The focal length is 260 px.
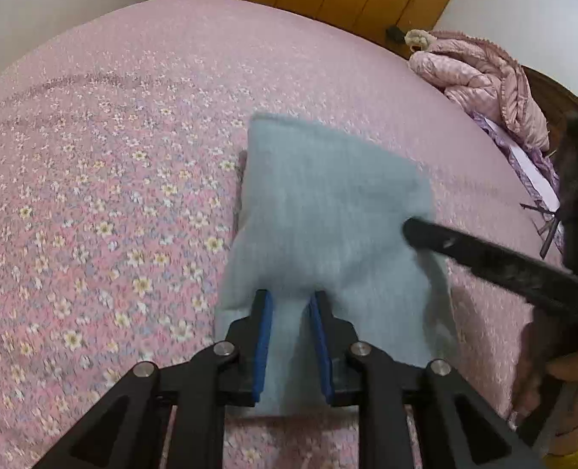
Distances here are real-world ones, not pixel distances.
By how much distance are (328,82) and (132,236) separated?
1.313 ft

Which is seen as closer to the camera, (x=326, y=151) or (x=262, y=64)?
(x=326, y=151)

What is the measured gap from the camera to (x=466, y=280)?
0.773 ft

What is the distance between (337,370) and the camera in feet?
0.24

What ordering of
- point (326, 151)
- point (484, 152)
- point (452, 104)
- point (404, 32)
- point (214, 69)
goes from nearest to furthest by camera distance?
1. point (326, 151)
2. point (214, 69)
3. point (484, 152)
4. point (452, 104)
5. point (404, 32)

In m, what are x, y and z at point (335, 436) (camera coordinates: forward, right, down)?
(0.118, 0.027, 0.118)

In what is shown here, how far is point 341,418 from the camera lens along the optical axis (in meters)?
0.13

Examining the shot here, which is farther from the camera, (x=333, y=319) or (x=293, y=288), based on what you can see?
(x=293, y=288)

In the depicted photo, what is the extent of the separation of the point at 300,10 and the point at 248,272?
10.394 ft

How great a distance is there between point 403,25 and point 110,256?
3.26 meters

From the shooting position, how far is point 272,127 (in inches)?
7.44

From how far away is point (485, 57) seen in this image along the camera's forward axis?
2.679ft

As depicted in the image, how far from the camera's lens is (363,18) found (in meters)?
2.05

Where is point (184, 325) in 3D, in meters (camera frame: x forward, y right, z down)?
(0.130, -0.057, 0.050)

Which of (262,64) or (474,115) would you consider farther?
(474,115)

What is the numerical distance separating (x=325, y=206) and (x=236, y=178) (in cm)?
7.9

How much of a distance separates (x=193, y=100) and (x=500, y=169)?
85.4 centimetres

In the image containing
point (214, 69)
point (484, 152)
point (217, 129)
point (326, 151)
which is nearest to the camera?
point (326, 151)

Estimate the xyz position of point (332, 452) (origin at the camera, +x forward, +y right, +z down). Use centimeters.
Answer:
(11.2, 2.5, 12.8)

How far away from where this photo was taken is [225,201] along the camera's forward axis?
0.611 feet

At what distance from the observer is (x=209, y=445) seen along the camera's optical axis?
1.67 inches

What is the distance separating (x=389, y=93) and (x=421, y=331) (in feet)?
1.79

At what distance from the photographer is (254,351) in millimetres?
81
